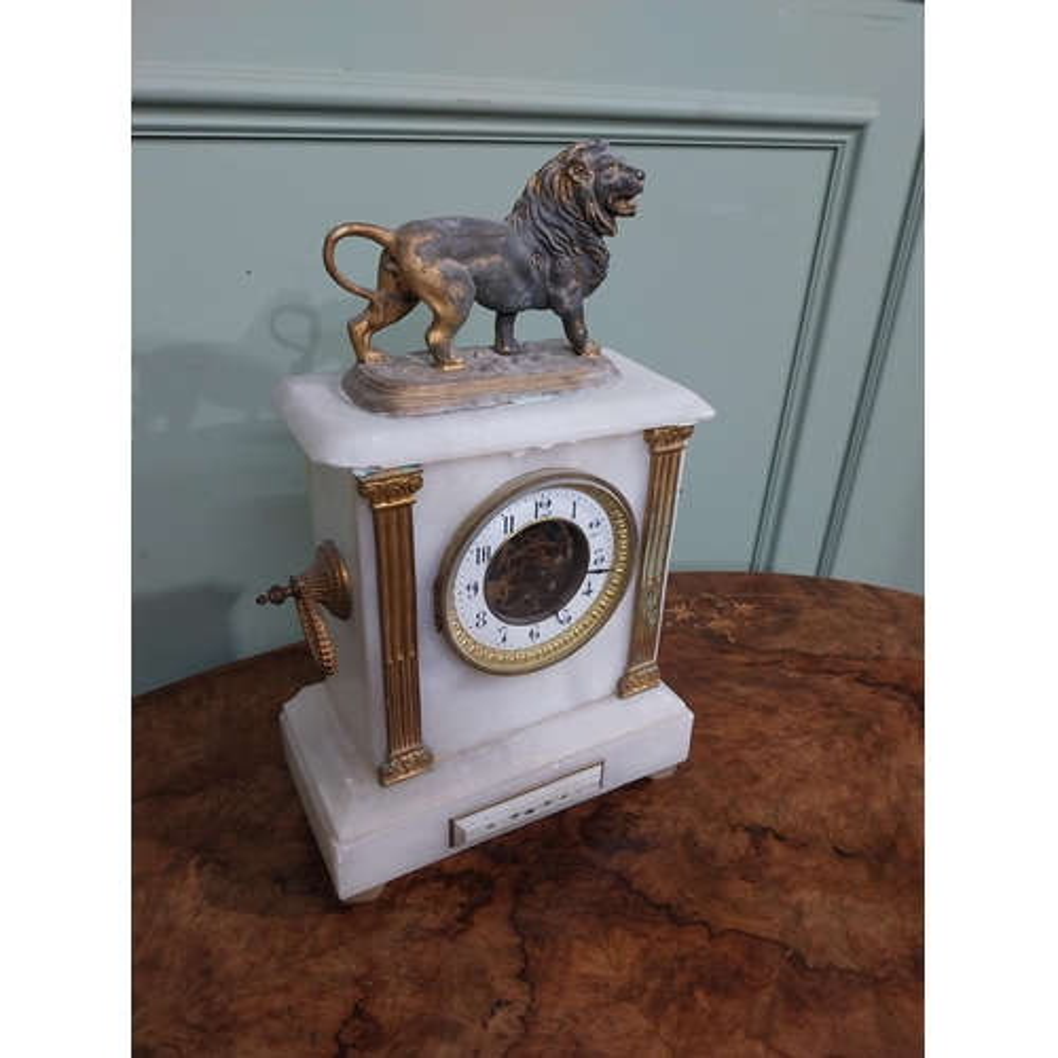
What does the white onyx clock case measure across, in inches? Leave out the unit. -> 7.7
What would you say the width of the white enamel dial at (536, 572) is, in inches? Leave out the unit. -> 4.3
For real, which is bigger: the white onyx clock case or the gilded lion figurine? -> white onyx clock case
